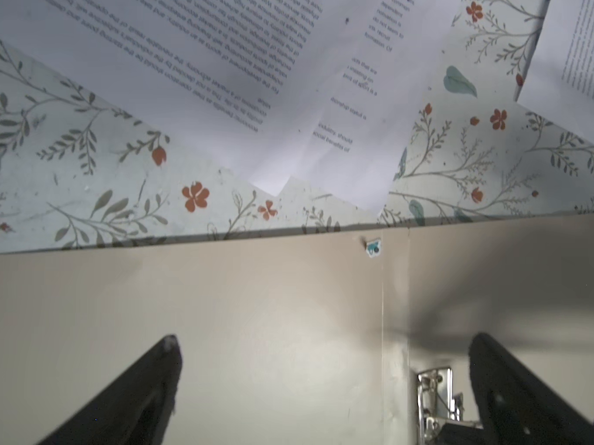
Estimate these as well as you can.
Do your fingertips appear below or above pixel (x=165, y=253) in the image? below
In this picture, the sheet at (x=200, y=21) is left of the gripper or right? left
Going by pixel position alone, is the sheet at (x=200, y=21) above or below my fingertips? above
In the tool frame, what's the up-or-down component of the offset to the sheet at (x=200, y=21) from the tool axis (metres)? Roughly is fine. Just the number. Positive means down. -0.09
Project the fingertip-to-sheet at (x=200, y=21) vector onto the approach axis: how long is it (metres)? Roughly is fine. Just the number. 0.14
